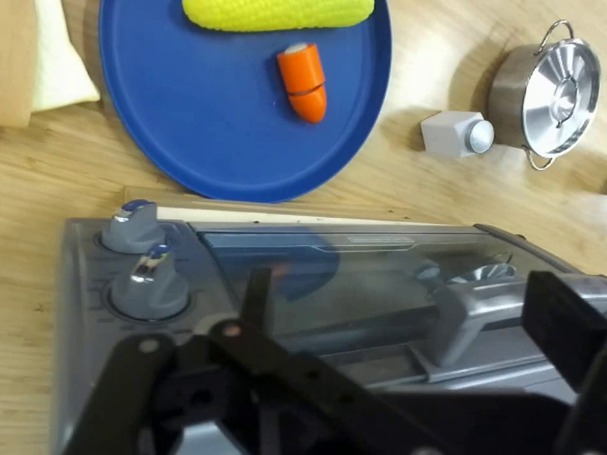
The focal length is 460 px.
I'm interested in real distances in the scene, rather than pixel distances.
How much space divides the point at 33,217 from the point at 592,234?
71.2 centimetres

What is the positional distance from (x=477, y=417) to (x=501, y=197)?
0.527 metres

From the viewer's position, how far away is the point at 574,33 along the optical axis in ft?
1.752

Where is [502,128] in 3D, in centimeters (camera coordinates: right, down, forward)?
(21.7, -10.8, 50.0)

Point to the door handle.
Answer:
(492, 303)

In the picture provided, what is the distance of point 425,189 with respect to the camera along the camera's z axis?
1.661 feet

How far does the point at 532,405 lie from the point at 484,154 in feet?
1.582

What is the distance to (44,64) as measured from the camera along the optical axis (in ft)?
0.996

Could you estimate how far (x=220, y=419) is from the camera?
0.116 m

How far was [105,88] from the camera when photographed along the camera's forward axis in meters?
0.341

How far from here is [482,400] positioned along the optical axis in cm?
9.3

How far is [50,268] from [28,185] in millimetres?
66

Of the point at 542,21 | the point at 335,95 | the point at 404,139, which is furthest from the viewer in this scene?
the point at 542,21

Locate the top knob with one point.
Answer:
(133,231)

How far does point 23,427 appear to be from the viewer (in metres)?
0.395

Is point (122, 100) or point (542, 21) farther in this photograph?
point (542, 21)

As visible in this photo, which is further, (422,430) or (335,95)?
(335,95)

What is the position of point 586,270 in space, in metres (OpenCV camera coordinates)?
(0.436, 0.067, 0.702)

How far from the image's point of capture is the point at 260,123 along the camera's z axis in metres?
0.400
